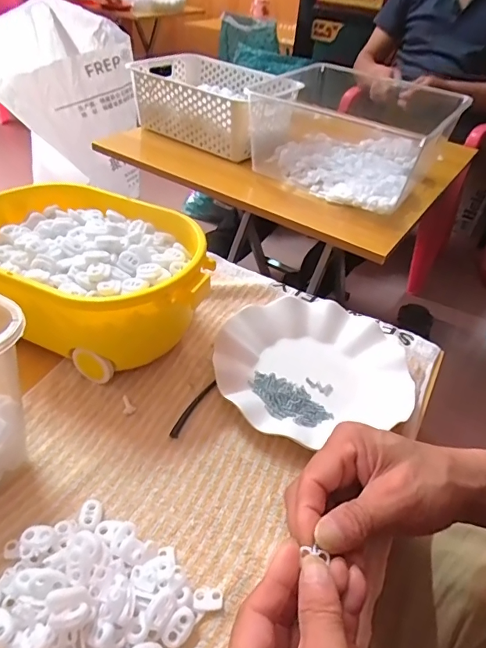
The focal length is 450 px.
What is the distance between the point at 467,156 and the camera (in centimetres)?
99.4

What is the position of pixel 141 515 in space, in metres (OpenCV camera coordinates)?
(-0.074, 0.140, 0.326)

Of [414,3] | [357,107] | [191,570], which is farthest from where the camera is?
[357,107]

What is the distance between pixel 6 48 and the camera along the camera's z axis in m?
1.192

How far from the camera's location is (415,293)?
4.712 feet

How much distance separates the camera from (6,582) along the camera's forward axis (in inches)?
11.00

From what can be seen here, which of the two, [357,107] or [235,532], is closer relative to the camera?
[235,532]

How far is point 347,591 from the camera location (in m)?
0.250

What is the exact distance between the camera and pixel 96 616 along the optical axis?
10.22 inches

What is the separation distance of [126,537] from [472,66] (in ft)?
4.787

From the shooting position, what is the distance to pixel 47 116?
116.9 cm

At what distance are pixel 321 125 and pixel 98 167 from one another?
2.223ft

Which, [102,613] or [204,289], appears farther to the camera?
[204,289]

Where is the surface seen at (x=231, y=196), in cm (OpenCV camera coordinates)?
(-2.0, -21.0, 74.0)

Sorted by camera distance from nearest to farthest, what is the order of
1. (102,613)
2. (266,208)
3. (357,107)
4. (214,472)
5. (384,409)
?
(102,613) → (214,472) → (384,409) → (266,208) → (357,107)

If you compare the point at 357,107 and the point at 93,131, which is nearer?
the point at 93,131

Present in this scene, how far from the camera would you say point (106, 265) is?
0.385 metres

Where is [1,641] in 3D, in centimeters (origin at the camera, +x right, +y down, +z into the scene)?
(-13.8, 18.1, 25.5)

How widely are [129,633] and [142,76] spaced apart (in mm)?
883

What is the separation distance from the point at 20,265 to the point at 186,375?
178mm

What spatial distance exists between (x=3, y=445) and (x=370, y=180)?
68.4 cm

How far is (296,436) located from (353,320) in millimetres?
174

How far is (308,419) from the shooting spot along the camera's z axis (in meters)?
0.386
